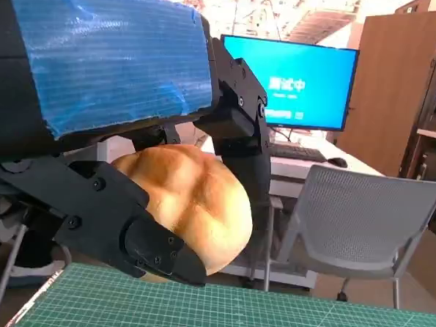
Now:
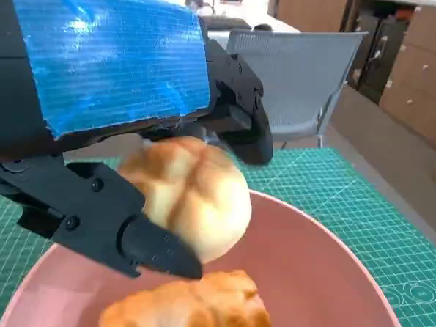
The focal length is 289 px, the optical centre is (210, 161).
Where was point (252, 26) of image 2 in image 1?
[327, 158]
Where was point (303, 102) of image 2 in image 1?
[379, 240]
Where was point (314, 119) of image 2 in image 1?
[390, 260]
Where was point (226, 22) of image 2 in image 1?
[302, 152]
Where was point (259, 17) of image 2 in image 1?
[330, 149]
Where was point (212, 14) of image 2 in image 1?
[288, 141]
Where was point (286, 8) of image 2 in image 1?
[347, 137]
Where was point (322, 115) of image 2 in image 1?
[399, 257]
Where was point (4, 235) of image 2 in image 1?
out of view
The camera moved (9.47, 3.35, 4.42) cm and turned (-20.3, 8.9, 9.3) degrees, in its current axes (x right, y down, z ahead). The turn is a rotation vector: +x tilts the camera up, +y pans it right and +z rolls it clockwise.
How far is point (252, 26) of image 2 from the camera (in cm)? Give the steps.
In image 1: (327, 158)
Lens distortion: small
Corrected for the turn = (327, 158) rotated by (20.3, -8.9, -9.3) degrees = (274, 37)
Disparity in x = 274 − 252 = 22 px
Pixels from centre = 274 − 210 = 64 px
Depth = (focal length × move right − pixels from centre × move ahead) ÷ disparity = (289 × 9.47 − 64 × 4.42) ÷ 22 = (2736.83 − 282.88) ÷ 22 = 2453.95 ÷ 22 = 111.5 cm
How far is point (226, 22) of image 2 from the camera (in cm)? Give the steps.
In image 1: (302, 152)
Lens distortion: small
Corrected for the turn = (302, 152) rotated by (20.3, -8.9, -9.3) degrees = (249, 34)
Disparity in x = 249 − 226 = 23 px
Pixels from centre = 249 − 210 = 39 px
Depth = (focal length × move right − pixels from centre × move ahead) ÷ disparity = (289 × 9.47 − 39 × 4.42) ÷ 23 = (2736.83 − 172.38) ÷ 23 = 2564.45 ÷ 23 = 111.5 cm
